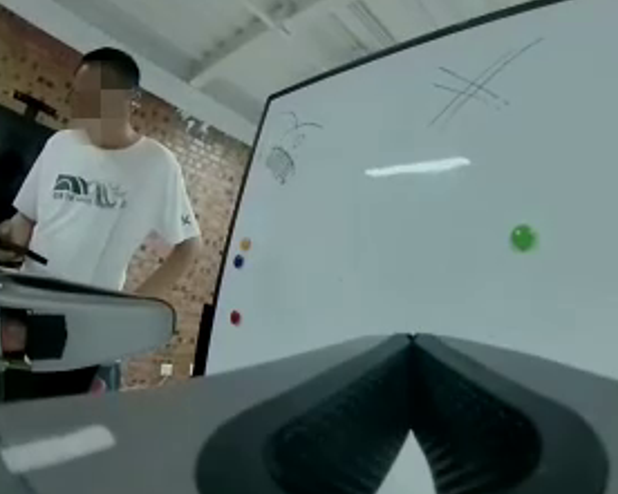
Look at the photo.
Next, the distance between the green magnet seen at x=522, y=238 and point x=296, y=247.
A: 43cm B: 60cm
A

How far is point x=296, y=247 from where the picture was taken?
A: 69cm B: 32cm C: 150cm
A

If I'm looking through this camera, how far away is the green magnet seen at x=522, y=238?
A: 37cm B: 78cm C: 54cm
A

How far away from the viewer does point x=267, y=83 sit?
A: 162cm B: 319cm
B

Which is further into the scene, point x=180, y=119 or point x=332, y=1?
A: point x=180, y=119 B: point x=332, y=1
A

What's the spatial distance between point x=332, y=1 and point x=180, y=119?
A: 376cm B: 673cm C: 118cm D: 210cm
D

What distance separates point x=184, y=117 from the camera?
A: 48cm B: 93cm C: 341cm D: 178cm
C

